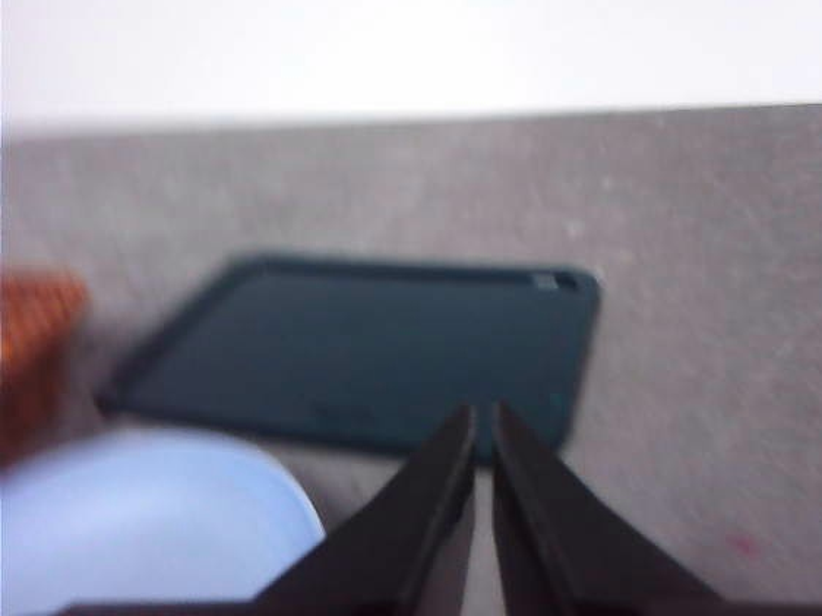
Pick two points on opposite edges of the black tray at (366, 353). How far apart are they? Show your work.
Real span ≈ 26.5 cm
Edges: (132, 348), (584, 367)
Span in the image = √((584 − 132)² + (367 − 348)²) = 452 px
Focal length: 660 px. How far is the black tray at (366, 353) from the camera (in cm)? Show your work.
Depth = focal length × real span ÷ span in the image = 660 × 26.5 ÷ 452 = 38.7 cm
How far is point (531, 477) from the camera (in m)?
0.092
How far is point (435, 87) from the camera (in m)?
0.758
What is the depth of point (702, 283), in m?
0.405
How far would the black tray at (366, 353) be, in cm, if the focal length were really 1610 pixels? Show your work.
Depth = focal length × real span ÷ span in the image = 1610 × 26.5 ÷ 452 = 94.4 cm
